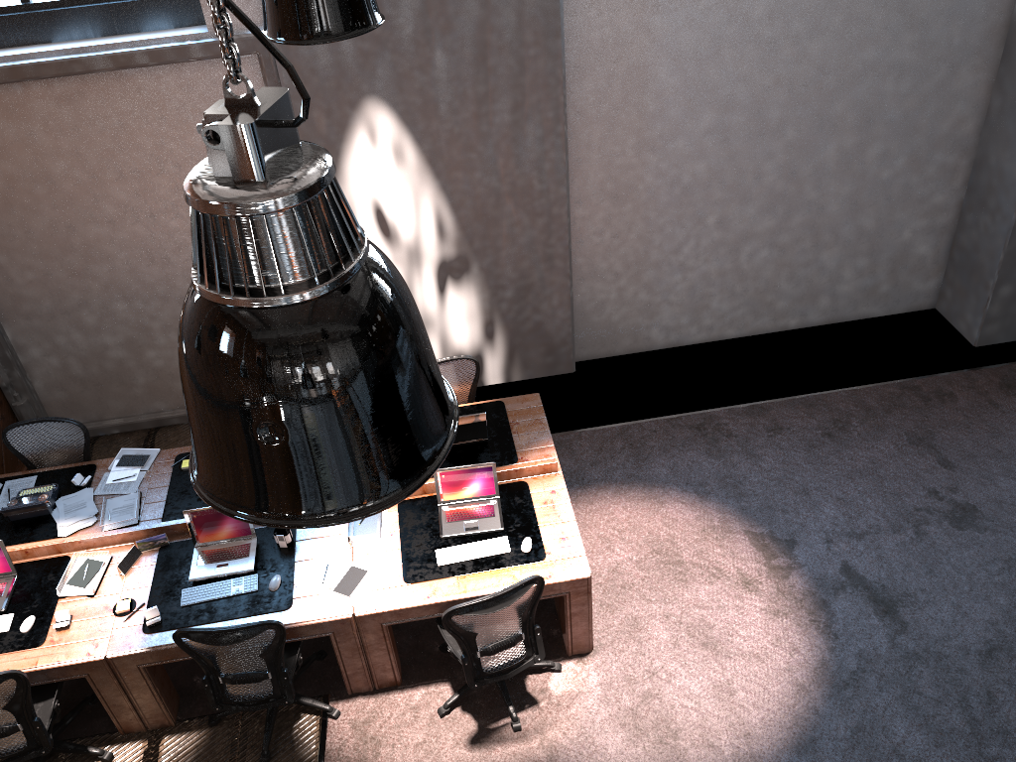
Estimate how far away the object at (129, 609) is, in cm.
510.5
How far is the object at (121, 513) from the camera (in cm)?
573.5
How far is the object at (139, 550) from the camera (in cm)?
540.9
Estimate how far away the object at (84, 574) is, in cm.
531.0
